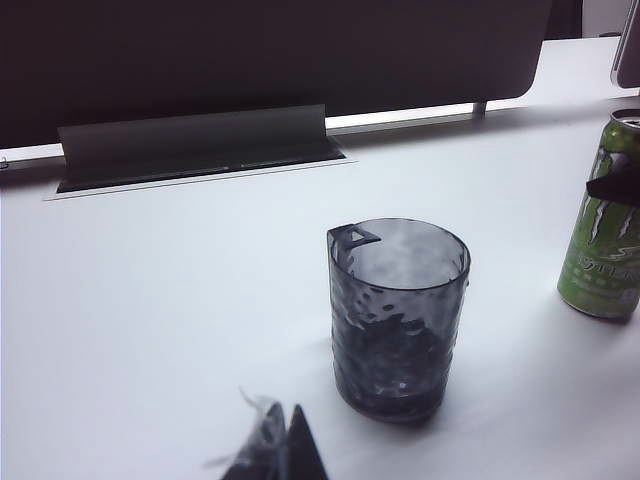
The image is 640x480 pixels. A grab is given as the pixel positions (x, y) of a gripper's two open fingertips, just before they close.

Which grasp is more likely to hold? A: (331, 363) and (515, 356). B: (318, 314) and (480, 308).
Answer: B

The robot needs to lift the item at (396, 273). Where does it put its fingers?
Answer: [[319, 279], [472, 293]]

